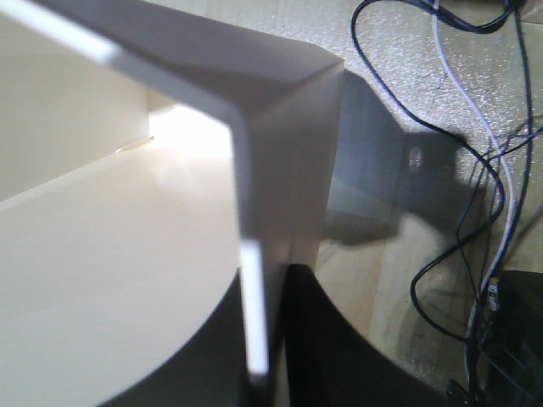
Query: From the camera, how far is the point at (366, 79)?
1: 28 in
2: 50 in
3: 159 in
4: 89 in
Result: 1
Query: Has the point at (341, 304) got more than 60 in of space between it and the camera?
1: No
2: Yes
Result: 1
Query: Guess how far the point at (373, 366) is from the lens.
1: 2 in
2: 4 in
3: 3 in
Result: 3
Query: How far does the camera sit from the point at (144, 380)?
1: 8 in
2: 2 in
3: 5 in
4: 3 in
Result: 4
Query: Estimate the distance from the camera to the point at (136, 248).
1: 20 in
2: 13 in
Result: 2
